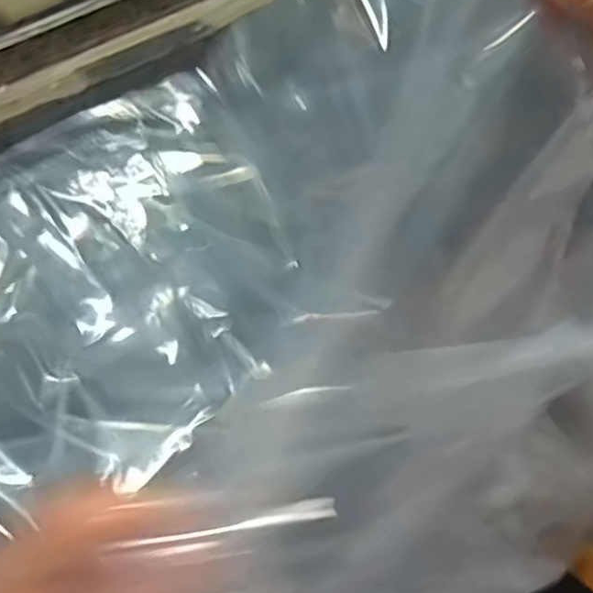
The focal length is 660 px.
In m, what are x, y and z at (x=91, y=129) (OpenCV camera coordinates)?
(-0.132, -0.107, 0.443)

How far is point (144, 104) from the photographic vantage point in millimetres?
447

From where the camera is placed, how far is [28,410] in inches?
14.53

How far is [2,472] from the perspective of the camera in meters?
0.353

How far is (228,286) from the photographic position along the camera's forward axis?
39.5 cm

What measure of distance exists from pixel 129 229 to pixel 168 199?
0.030 m

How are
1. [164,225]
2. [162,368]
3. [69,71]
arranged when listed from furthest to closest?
[69,71], [164,225], [162,368]

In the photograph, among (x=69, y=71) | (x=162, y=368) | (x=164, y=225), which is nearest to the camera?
(x=162, y=368)

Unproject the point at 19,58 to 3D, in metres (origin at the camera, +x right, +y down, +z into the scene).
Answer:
(-0.186, -0.160, 0.467)

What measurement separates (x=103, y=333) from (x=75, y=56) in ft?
0.702

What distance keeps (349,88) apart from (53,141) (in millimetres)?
194

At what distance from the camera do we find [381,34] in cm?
38.8

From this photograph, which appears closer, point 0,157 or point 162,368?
point 162,368

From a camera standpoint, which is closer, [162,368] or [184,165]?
[162,368]

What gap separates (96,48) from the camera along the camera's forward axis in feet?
1.592

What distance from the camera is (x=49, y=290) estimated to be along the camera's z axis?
0.404 meters

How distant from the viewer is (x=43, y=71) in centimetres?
47.9

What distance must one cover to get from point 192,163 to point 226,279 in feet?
0.271

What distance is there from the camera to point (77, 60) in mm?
481

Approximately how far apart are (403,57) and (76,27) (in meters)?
0.233

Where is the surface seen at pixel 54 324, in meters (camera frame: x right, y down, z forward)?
(-0.140, 0.017, 0.395)

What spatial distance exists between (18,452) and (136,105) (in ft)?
0.751

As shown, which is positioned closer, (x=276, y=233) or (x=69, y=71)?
(x=276, y=233)
